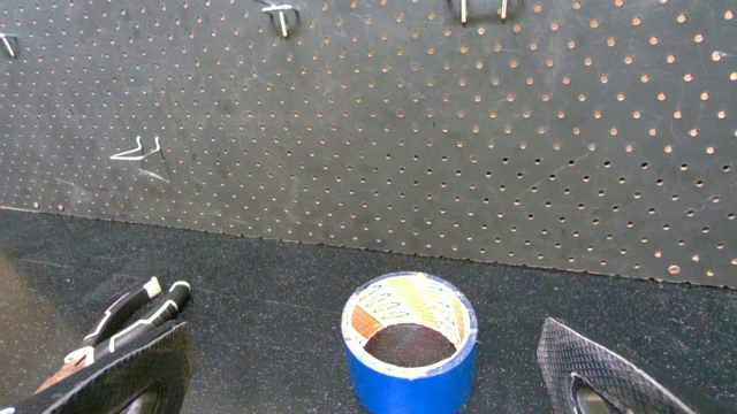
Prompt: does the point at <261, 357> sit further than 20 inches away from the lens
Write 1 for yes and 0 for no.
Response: 0

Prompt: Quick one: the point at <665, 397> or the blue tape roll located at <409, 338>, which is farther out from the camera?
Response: the blue tape roll located at <409, 338>

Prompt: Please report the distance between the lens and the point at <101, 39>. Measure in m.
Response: 0.40 meters

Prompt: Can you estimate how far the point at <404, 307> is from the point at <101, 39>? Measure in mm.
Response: 418 millimeters

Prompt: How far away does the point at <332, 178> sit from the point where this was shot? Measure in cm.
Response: 38 centimeters

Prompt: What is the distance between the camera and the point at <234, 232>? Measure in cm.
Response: 45 centimeters

